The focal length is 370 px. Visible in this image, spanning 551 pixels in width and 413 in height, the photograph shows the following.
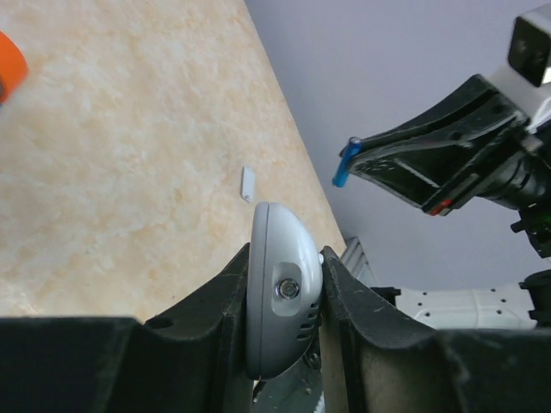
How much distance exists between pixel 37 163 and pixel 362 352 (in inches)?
14.94

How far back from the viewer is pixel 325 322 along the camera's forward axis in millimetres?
109

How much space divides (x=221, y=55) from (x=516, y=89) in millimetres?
520

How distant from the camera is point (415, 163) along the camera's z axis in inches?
11.04

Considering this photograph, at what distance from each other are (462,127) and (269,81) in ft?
1.922

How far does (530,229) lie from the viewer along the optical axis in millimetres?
349

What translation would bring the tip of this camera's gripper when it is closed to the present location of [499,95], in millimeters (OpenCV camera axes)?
(159, -101, 116)

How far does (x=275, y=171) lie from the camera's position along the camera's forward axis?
0.709m

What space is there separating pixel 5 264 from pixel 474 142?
383 millimetres

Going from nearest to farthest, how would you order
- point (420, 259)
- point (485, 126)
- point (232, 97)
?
point (485, 126) < point (232, 97) < point (420, 259)

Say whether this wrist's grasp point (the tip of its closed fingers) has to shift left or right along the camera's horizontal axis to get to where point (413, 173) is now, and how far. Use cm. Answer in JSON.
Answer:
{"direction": "right", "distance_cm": 10.3}

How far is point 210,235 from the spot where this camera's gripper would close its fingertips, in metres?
0.381

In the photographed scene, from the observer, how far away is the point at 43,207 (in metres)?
0.346

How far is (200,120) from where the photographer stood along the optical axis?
1.863ft

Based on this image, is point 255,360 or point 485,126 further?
point 485,126

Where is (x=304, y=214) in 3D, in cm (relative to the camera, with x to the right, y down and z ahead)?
(5.9, 1.7, 76.0)

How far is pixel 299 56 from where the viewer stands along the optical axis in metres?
0.851

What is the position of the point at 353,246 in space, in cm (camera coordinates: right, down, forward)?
(19.3, 9.9, 91.4)

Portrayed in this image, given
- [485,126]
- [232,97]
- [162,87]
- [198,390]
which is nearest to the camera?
[198,390]

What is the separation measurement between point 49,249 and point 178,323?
1.066 ft

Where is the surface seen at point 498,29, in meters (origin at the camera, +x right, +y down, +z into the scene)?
(0.411, -0.327, 0.667)

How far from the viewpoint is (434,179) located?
0.946 feet

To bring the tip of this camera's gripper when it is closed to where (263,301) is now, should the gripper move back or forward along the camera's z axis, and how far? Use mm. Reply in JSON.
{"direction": "back", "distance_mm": 60}

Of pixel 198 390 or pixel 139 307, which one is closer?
pixel 198 390

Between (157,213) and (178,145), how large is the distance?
0.112 meters

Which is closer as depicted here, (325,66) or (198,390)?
(198,390)

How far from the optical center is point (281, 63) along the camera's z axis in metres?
0.876
